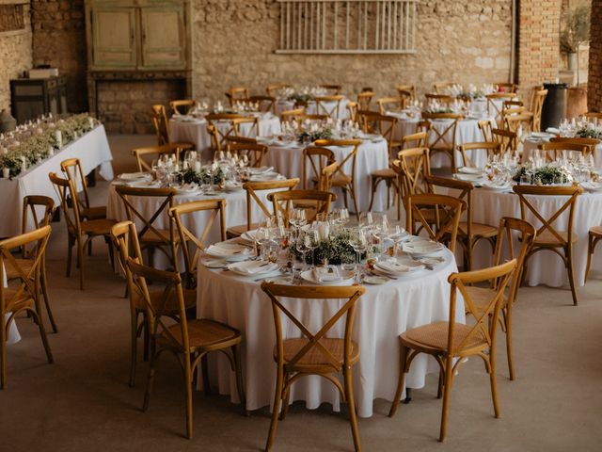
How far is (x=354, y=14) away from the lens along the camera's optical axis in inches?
596

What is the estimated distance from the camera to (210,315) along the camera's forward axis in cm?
471

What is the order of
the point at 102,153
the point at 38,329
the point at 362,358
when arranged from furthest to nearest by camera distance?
1. the point at 102,153
2. the point at 38,329
3. the point at 362,358

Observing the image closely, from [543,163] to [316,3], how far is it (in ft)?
29.1

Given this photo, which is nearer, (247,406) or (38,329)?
(247,406)

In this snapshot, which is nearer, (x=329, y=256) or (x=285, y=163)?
(x=329, y=256)

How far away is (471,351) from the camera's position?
170 inches

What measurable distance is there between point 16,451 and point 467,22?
12726mm

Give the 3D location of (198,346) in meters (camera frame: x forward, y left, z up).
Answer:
(4.31, 0.51, -0.60)

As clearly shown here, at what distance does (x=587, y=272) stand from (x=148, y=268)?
4.06m

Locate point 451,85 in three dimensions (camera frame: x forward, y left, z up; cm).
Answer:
(1491, -261, 245)

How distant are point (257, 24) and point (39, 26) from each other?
12.7ft

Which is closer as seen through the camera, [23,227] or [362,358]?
[362,358]

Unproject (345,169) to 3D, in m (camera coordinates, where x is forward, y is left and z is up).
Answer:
(9.15, -0.48, 0.60)

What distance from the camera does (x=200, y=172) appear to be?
7.02m

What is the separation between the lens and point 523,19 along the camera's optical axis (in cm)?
1494

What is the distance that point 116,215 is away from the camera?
7109 mm

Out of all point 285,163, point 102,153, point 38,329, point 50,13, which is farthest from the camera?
point 50,13

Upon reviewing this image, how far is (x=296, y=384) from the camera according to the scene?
4551 millimetres

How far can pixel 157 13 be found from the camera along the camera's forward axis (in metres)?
14.9

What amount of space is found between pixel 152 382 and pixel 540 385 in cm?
225

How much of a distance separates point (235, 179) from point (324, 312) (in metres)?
3.09

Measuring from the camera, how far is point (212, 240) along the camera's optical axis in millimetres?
6832
